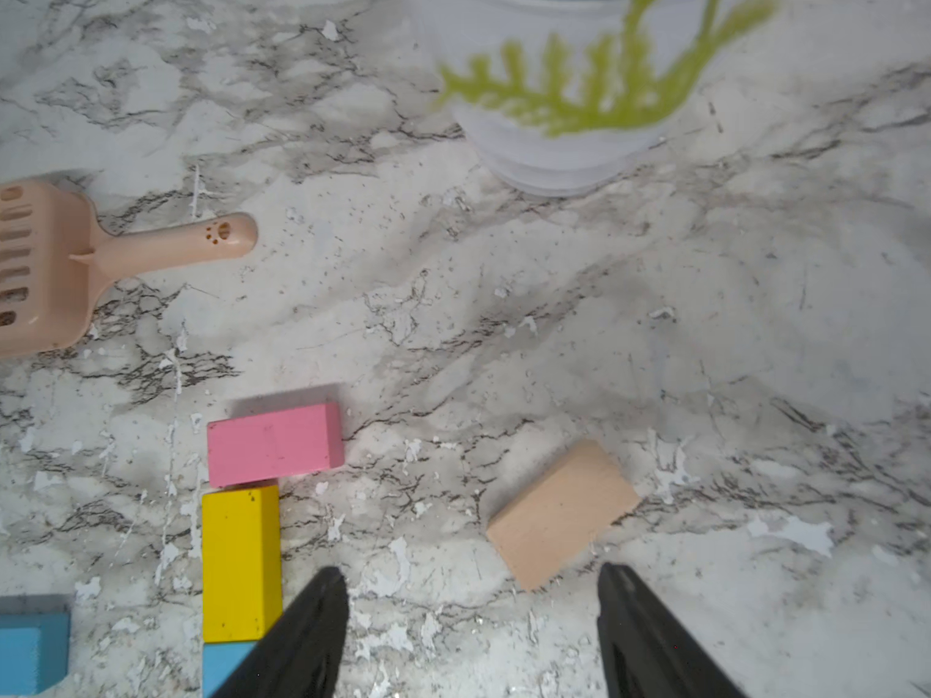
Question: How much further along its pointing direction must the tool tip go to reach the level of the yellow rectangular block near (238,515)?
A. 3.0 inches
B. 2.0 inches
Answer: A. 3.0 inches

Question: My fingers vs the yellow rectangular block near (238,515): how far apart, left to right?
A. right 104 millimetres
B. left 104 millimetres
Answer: B. left 104 millimetres

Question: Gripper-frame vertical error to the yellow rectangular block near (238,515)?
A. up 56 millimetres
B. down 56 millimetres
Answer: B. down 56 millimetres

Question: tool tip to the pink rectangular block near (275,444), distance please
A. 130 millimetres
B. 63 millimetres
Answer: A. 130 millimetres

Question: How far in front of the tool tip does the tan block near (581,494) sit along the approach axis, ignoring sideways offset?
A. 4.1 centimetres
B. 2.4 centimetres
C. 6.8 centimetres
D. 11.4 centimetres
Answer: C. 6.8 centimetres

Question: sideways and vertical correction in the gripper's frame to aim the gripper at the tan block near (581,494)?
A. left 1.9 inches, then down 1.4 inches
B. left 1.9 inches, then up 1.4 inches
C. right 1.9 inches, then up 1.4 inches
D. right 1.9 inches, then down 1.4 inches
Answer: D. right 1.9 inches, then down 1.4 inches

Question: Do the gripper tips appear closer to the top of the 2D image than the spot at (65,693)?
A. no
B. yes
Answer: B. yes

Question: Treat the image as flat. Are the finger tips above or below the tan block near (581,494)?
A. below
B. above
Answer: A. below

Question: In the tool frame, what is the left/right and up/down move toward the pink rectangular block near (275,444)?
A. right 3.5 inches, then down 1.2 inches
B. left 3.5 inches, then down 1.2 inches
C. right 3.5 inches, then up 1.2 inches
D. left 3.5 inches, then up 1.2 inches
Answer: B. left 3.5 inches, then down 1.2 inches

